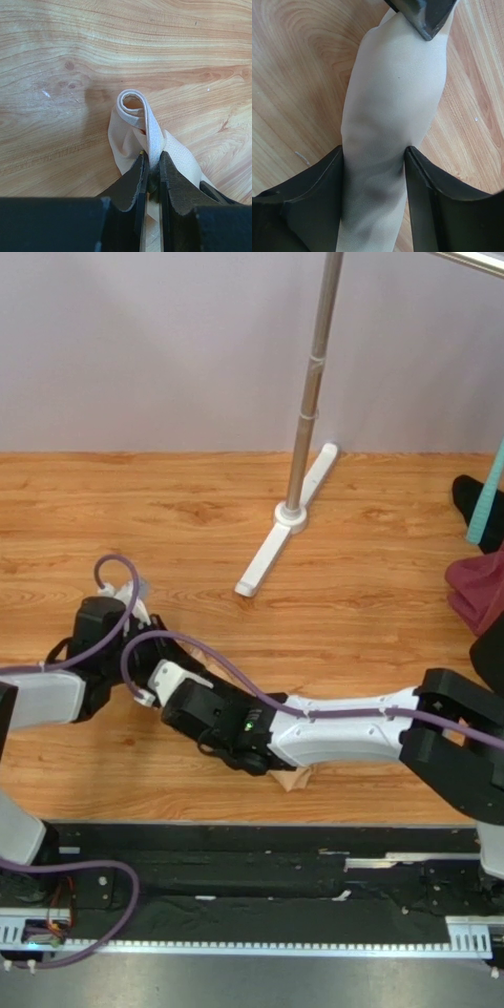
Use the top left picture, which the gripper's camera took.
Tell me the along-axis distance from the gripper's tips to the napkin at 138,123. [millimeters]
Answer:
11
